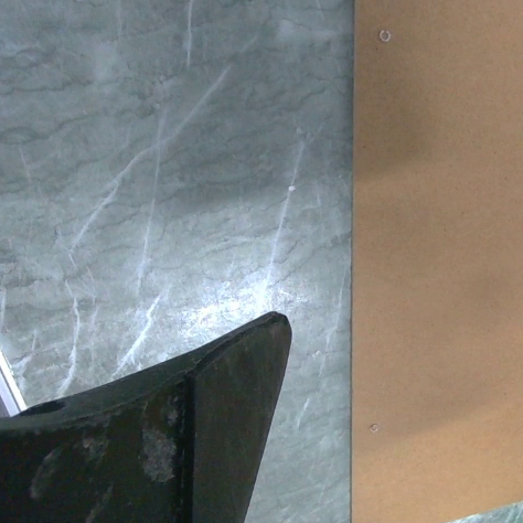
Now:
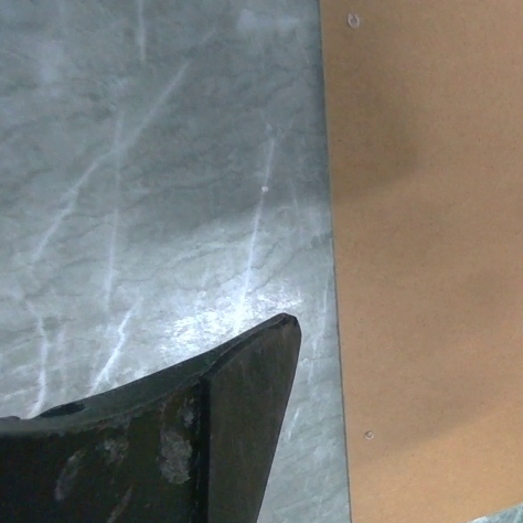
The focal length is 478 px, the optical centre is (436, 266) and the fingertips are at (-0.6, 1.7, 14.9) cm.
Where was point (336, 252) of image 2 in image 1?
[354, 251]
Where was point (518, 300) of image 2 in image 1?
[522, 306]
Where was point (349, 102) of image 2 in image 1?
[375, 111]
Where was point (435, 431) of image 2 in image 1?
[436, 428]
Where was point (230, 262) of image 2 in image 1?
[254, 255]
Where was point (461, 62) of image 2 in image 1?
[482, 79]
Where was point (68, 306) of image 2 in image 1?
[103, 289]
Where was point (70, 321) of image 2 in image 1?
[103, 303]
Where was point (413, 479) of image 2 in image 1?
[412, 473]
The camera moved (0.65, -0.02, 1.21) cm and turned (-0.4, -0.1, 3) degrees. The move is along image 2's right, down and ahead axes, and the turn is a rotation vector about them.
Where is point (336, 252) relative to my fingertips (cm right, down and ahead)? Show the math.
Match in image 1: (354, 251)
Lens distortion: small
With the camera's turn undone = (354, 251) rotated by (0.4, 0.1, -3) degrees = (354, 252)
Disparity in x = 354 - 336 = 18 px
Pixels from centre = 354 - 436 = -82 px
Depth = (focal length * move right - pixels from centre * move ahead) / disparity = (478 * 0.65 - (-82) * 1.21) / 18 = (310.7 - (-99.22)) / 18 = 409.92 / 18 = 22.8 cm
Right of the camera = (x - centre x) * depth / focal length = (336 - 436) * 22.8 / 478 = -4.8 cm
Down from the camera = (y - centre y) * depth / focal length = (252 - 266) * 22.8 / 478 = -0.7 cm
From the fingertips = (right, down, depth) - fingertips = (-4.8, -0.7, 22.8) - (-0.6, 1.7, 14.9) = (-4.2, -2.4, 7.9) cm
Between the fingers? no
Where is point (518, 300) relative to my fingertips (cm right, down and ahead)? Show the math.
Match in image 1: (522, 306)
Lens distortion: small
With the camera's turn undone = (522, 306) rotated by (0.4, 0.1, -3) degrees = (525, 298)
Disparity in x = 525 - 518 = 7 px, too small to triangulate
Estimated depth: about 26.9 cm
Right of the camera = (x - centre x) * depth / focal length = (518 - 436) * 26.9 / 478 = 4.6 cm
Down from the camera = (y - centre y) * depth / focal length = (300 - 266) * 26.9 / 478 = 1.9 cm
From the fingertips = (right, down, depth) - fingertips = (4.6, 1.9, 26.9) - (-0.6, 1.7, 14.9) = (5.2, 0.2, 12.0) cm
Between the fingers? no
